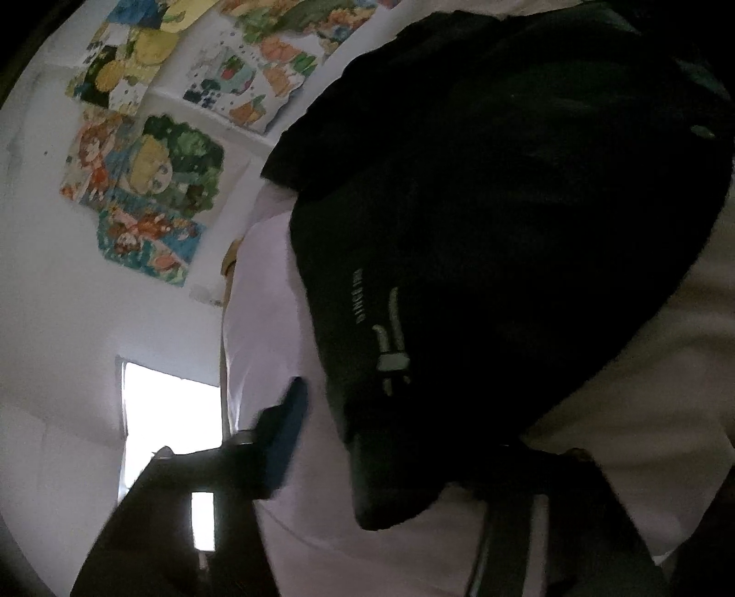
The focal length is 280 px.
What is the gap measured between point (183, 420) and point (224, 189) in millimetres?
1236

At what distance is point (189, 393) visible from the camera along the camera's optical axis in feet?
3.616

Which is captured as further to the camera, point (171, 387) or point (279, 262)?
point (171, 387)

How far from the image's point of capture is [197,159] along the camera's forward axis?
0.578m

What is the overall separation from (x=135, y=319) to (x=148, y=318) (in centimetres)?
6.6

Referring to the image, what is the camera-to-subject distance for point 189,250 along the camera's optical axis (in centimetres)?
73.2

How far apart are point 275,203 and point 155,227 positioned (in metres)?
0.525

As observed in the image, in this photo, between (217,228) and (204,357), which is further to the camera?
(204,357)

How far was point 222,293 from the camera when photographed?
0.871 m

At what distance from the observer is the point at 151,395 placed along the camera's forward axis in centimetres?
103.5

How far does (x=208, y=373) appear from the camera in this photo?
1083 millimetres

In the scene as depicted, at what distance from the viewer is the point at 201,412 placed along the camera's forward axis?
120.0cm

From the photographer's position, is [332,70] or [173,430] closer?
[332,70]

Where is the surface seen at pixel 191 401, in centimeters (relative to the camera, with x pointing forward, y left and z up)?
(113.3, 87.3, -45.2)

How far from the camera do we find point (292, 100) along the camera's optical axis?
22.33 inches

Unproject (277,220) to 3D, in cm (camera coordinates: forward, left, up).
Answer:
(41.5, 14.5, 14.2)

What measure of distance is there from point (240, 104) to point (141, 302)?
2.429ft
